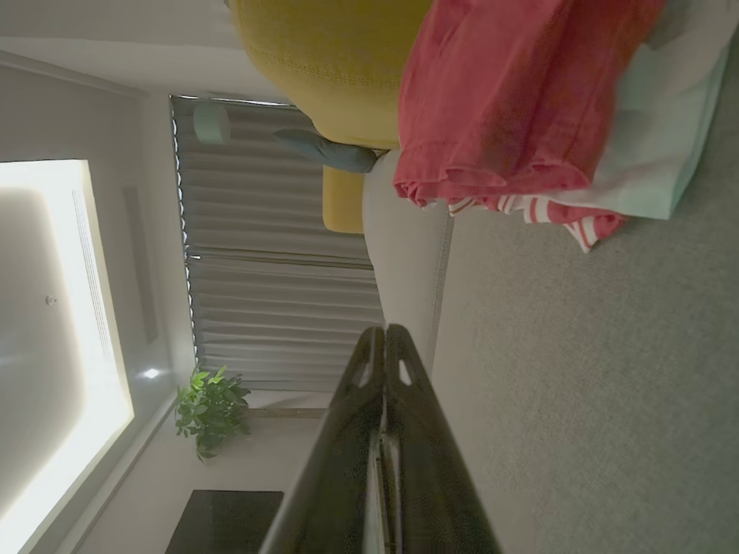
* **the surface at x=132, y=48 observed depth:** 1.75 m
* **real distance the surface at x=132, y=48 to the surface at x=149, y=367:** 3.07 m
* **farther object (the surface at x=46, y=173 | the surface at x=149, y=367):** the surface at x=149, y=367
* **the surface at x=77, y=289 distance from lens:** 2.66 m
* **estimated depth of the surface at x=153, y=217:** 3.72 m
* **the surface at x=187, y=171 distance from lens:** 3.68 m
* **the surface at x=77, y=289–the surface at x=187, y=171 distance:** 1.51 m
